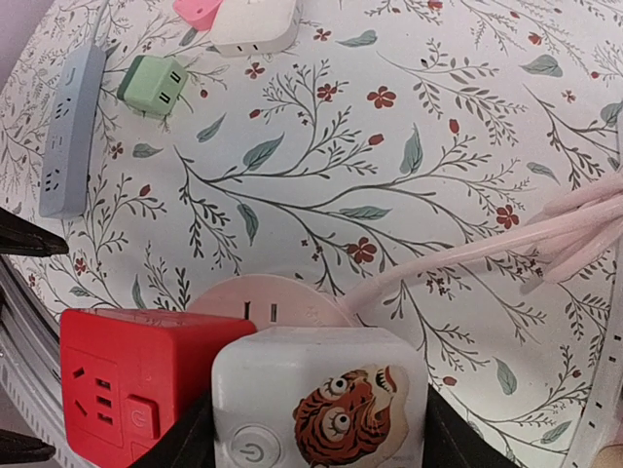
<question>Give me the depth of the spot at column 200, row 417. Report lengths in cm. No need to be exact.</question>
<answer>7</answer>
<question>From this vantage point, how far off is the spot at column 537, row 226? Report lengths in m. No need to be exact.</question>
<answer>0.16</answer>
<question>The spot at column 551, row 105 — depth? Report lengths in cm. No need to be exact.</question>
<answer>17</answer>
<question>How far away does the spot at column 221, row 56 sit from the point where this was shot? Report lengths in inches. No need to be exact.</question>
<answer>9</answer>
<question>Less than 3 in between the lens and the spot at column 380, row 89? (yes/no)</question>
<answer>No</answer>
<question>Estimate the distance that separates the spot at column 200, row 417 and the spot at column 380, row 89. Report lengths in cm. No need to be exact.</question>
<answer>20</answer>
